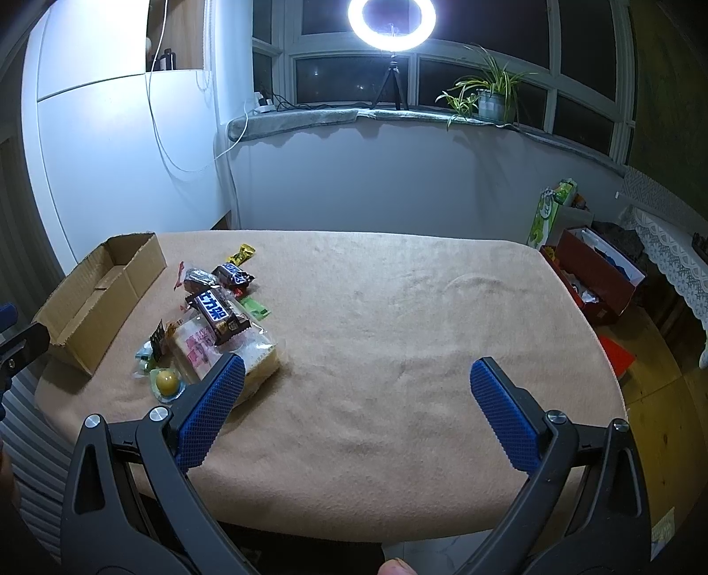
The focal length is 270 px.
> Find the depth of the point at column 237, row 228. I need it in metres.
0.947 m
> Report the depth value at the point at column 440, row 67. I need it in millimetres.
1087 mm
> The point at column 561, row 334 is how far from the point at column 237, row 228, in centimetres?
100.9 cm
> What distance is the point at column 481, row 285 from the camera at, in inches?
13.9 in
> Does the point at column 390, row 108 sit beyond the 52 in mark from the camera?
no
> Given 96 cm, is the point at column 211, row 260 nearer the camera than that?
yes
